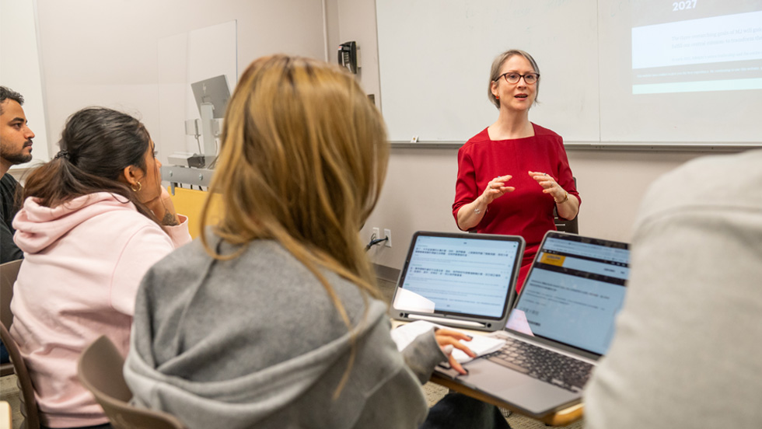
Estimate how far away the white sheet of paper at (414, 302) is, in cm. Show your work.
Edge pixels: (394, 298), (435, 303)
Physical size parallel to the image plane ≈ 10.6 cm
Apparent size = √((435 − 394)² + (303 − 298)²) = 41 px
Focal length ≈ 590 px
Distance = focal length × physical size ÷ apparent size = 590 × 10.6 ÷ 41 = 152.5 cm
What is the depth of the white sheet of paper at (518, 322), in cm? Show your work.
Edge pixels: (505, 325), (534, 335)
Physical size parallel to the image plane ≈ 6.9 cm
Apparent size = √((534 − 505)² + (335 − 325)²) = 31 px
Distance = focal length × physical size ÷ apparent size = 590 × 6.9 ÷ 31 = 131.3 cm
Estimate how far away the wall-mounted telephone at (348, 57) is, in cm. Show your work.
Edge pixels: (352, 40), (355, 74)
Physical size parallel to the image plane ≈ 25.6 cm
Apparent size = √((355 − 352)² + (74 − 40)²) = 34 px
Distance = focal length × physical size ÷ apparent size = 590 × 25.6 ÷ 34 = 444.2 cm
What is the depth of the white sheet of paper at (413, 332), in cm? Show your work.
Edge pixels: (397, 349), (434, 324)
Physical size parallel to the image plane ≈ 10.3 cm
Apparent size = √((434 − 397)² + (349 − 324)²) = 45 px
Distance = focal length × physical size ÷ apparent size = 590 × 10.3 ÷ 45 = 135.0 cm
